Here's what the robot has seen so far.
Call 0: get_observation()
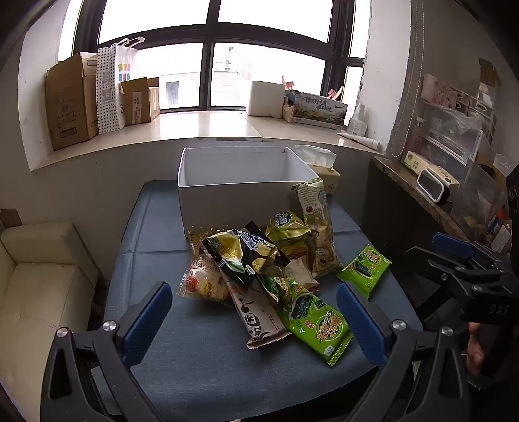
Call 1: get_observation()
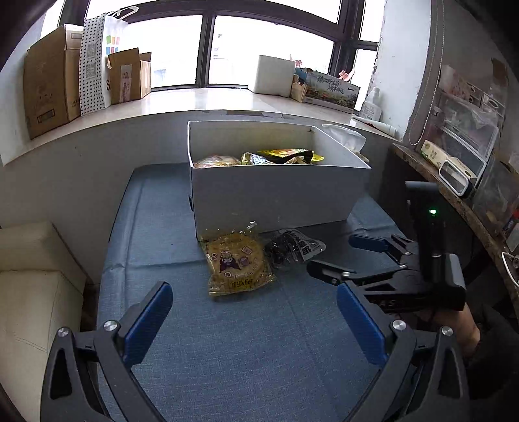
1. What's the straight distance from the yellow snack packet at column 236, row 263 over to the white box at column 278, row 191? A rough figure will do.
Just about 11 centimetres.
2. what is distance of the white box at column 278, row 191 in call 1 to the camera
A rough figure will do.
The depth is 26 centimetres.
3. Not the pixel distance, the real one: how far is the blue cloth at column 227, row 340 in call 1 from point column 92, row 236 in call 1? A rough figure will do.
61 centimetres
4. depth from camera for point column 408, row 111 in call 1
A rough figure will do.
52 centimetres or so.
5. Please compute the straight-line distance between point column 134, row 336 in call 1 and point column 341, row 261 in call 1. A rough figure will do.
Around 30 centimetres.
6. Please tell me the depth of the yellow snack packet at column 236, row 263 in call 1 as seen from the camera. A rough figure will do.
The depth is 25 centimetres.
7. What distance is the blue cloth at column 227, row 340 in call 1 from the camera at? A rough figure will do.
The depth is 19 centimetres.
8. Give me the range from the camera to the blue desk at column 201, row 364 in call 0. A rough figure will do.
22 centimetres from the camera.
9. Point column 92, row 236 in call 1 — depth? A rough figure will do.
Roughly 50 centimetres.
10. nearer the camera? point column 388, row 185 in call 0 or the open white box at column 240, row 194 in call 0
Pretty sure it's the open white box at column 240, row 194 in call 0.
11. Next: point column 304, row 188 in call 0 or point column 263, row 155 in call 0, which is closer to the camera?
I'd say point column 304, row 188 in call 0.
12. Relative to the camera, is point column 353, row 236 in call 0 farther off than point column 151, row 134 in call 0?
no
